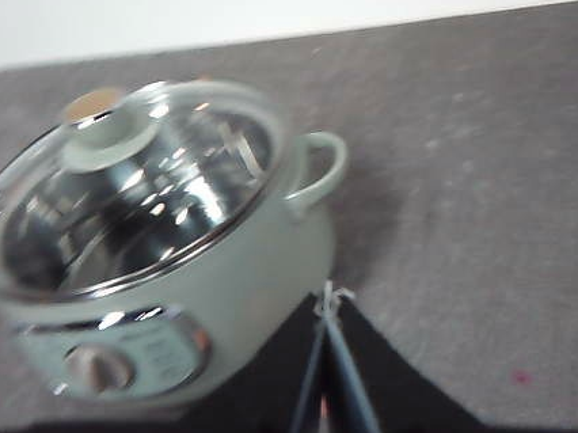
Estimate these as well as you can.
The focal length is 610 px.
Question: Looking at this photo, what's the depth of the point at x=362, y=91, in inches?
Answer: 27.2 inches

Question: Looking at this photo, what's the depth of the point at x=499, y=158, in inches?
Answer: 21.3 inches

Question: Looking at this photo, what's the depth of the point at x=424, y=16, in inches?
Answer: 30.9 inches

